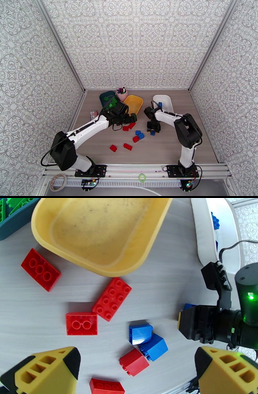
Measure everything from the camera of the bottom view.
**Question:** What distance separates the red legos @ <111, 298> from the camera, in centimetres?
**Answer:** It's about 19.9 centimetres away.

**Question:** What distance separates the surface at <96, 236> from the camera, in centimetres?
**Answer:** It's about 19.7 centimetres away.

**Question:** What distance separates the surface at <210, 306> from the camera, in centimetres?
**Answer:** It's about 19.6 centimetres away.

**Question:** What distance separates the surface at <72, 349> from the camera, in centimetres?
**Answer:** It's about 8.3 centimetres away.

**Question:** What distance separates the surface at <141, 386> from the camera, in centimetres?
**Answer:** It's about 25.8 centimetres away.

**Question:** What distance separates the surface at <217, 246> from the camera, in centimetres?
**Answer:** It's about 31.5 centimetres away.

